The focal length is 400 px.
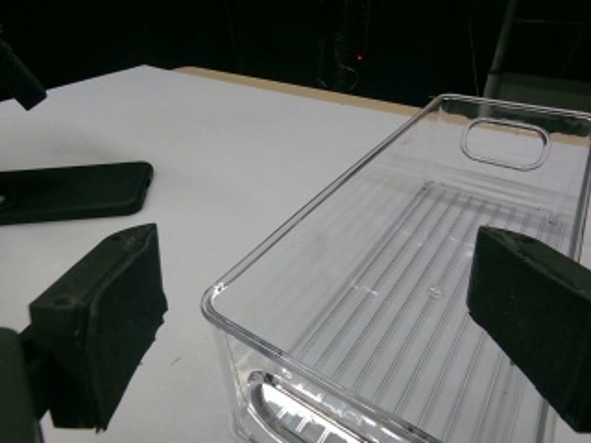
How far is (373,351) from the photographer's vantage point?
0.201 meters

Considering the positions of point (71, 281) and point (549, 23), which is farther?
point (549, 23)

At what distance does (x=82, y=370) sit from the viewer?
61 mm

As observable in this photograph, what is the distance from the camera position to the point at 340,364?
0.639 feet

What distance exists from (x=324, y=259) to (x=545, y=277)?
133mm

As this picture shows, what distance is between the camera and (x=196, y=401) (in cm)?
18.0

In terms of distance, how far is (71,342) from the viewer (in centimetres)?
6.0

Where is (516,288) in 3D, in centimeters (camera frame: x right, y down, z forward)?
(4.5, 1.4, 8.3)

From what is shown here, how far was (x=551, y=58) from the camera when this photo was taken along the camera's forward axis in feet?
4.998

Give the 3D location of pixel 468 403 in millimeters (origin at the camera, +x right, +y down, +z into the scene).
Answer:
(76, 81, 180)

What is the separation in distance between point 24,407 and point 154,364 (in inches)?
6.45

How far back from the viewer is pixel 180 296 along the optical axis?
0.768 ft

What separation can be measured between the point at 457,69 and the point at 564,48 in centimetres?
40.4

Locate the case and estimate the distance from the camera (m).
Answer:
(41, 203), 0.300 m

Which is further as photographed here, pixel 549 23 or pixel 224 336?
pixel 549 23

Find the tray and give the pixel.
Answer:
(324,194)

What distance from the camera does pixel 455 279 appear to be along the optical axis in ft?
0.796

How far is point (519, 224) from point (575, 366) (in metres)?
0.249

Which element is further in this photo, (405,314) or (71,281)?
(405,314)
